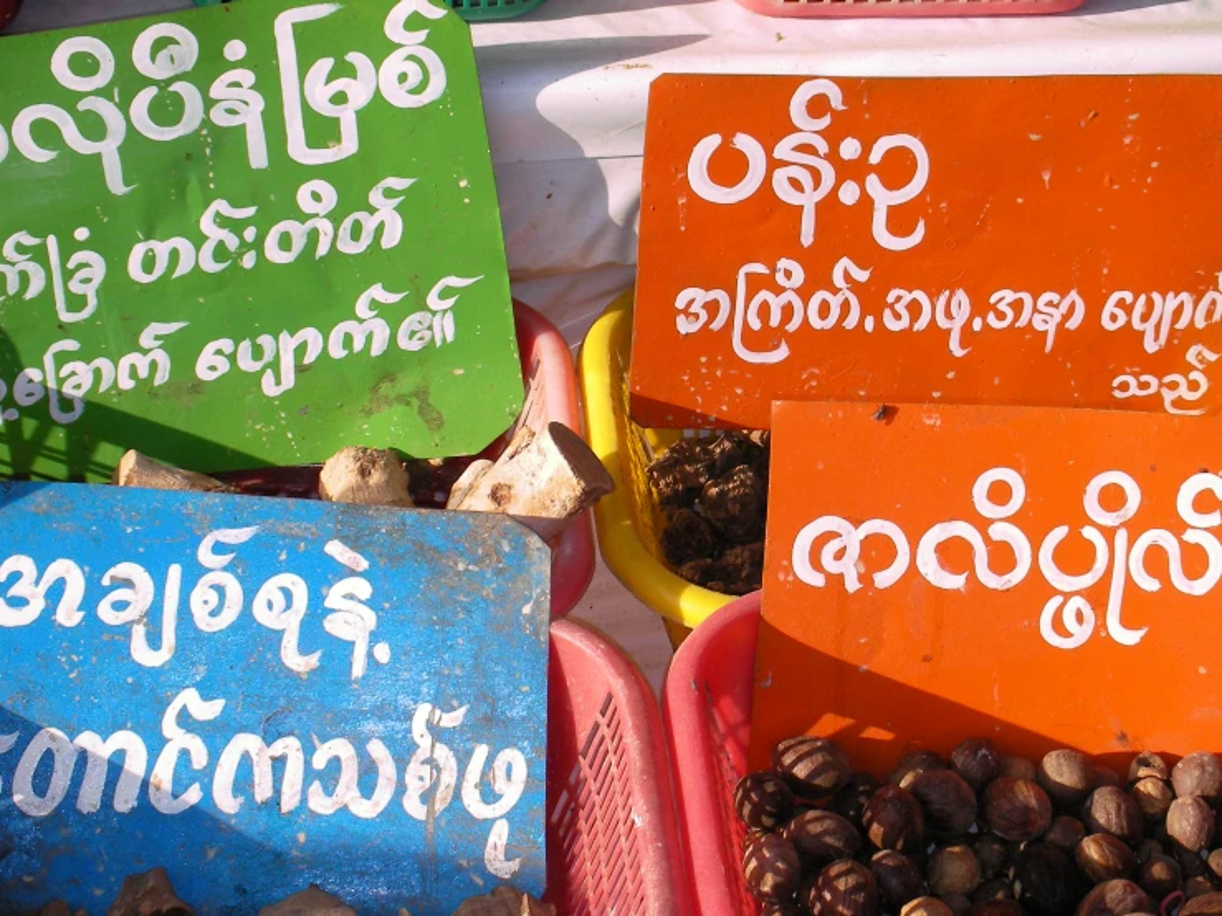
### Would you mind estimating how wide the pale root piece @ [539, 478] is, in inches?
Around 1.5 in.

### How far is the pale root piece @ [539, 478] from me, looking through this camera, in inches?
Around 24.4 in.

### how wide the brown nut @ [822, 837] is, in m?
Around 0.018 m.

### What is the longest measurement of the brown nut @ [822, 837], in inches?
Around 1.0 in.

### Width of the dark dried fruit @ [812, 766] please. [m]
Around 0.021 m.

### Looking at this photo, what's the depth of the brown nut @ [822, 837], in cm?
Around 57.6 cm.

